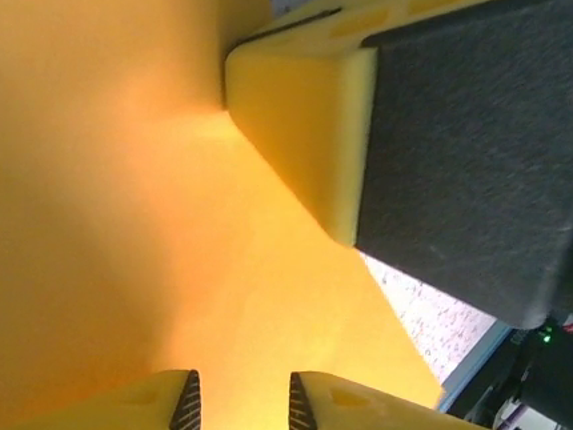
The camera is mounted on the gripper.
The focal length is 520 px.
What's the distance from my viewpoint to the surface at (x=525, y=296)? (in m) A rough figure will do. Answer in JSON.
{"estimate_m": 0.09}

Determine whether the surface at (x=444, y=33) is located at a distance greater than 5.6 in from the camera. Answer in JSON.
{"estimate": false}

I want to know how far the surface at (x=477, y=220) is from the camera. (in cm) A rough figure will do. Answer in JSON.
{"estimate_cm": 8}

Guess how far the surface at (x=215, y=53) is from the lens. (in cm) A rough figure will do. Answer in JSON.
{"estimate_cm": 10}

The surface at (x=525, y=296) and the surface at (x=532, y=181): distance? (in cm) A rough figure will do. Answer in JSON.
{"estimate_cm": 2}

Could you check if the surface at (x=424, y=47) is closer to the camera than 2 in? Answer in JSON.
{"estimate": false}

